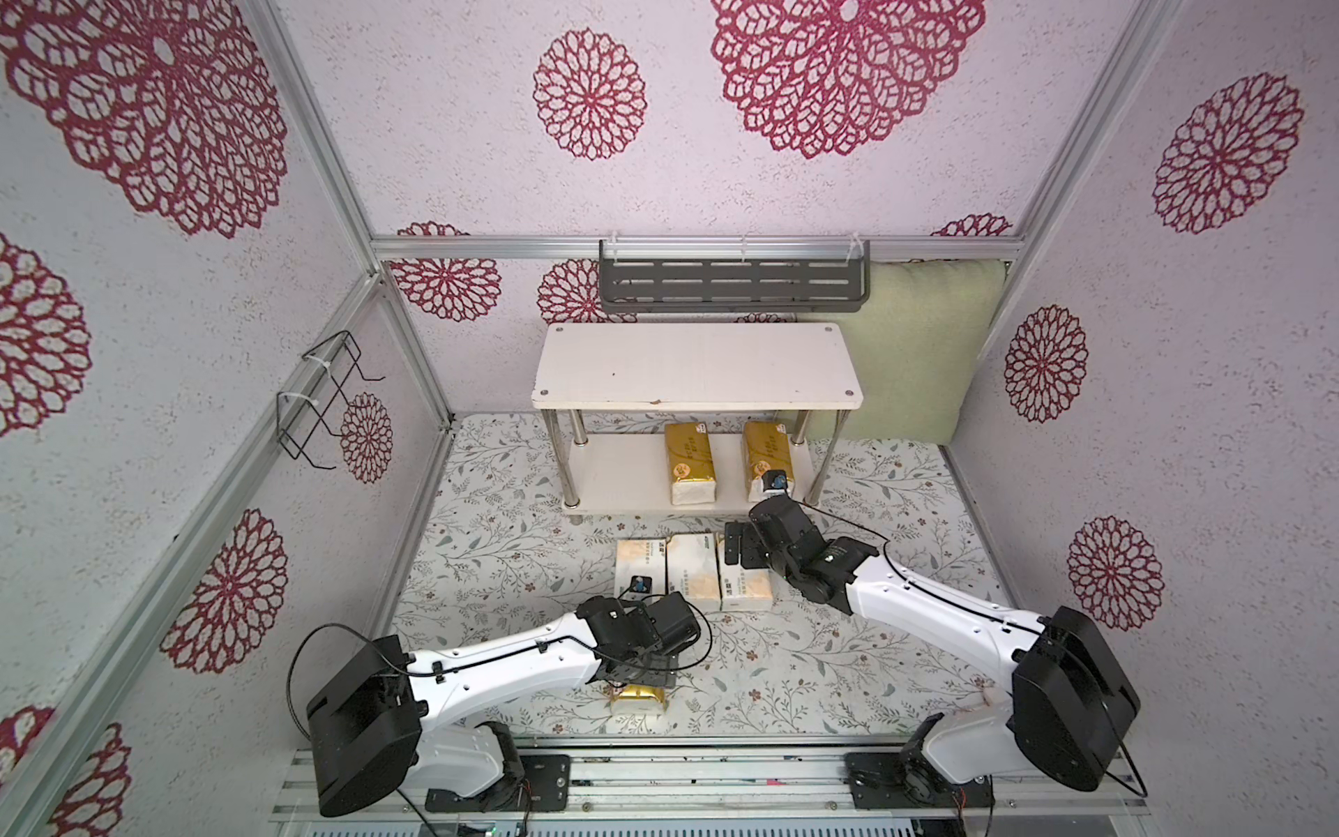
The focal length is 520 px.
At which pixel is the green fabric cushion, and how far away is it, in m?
(917, 342), 0.999 m
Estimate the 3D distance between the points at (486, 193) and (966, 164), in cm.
81.8
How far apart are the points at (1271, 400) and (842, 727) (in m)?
0.671
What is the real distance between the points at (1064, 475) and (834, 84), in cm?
74.2
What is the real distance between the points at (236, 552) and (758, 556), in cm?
70.6
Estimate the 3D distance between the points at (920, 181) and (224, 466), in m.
1.137
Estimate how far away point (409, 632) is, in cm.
90.1
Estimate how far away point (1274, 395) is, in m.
0.582
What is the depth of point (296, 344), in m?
0.783
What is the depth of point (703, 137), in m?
0.834
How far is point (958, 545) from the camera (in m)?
1.016
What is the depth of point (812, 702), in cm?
83.1
